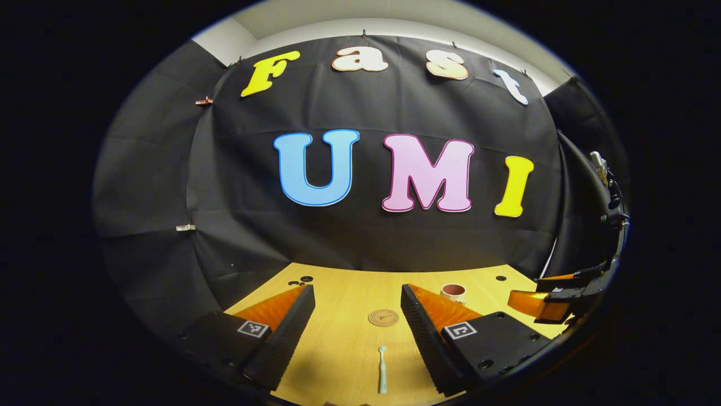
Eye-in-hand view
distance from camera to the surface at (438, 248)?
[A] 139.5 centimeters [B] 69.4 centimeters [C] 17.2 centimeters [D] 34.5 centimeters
[B] 69.4 centimeters
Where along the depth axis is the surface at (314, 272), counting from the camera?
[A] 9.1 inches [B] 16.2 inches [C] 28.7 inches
[C] 28.7 inches
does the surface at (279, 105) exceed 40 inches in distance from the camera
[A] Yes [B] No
[B] No
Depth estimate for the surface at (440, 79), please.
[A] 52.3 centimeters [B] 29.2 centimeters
[A] 52.3 centimeters
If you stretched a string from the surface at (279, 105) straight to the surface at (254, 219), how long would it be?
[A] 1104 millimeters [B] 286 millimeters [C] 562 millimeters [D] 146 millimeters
[C] 562 millimeters
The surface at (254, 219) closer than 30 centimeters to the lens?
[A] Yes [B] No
[B] No
